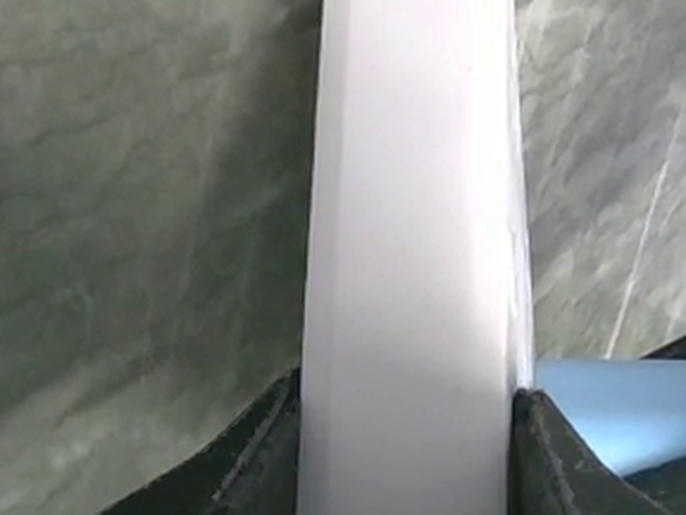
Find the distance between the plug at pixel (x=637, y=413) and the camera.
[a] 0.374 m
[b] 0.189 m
b
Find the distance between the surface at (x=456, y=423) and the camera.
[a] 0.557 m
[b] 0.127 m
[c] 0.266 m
b
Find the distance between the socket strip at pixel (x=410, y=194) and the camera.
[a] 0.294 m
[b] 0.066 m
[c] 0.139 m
c
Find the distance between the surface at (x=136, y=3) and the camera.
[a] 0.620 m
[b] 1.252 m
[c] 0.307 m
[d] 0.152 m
d
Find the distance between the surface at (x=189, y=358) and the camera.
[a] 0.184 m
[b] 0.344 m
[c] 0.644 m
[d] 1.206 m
a
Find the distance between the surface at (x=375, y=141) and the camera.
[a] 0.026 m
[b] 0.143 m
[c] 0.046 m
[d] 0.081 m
b
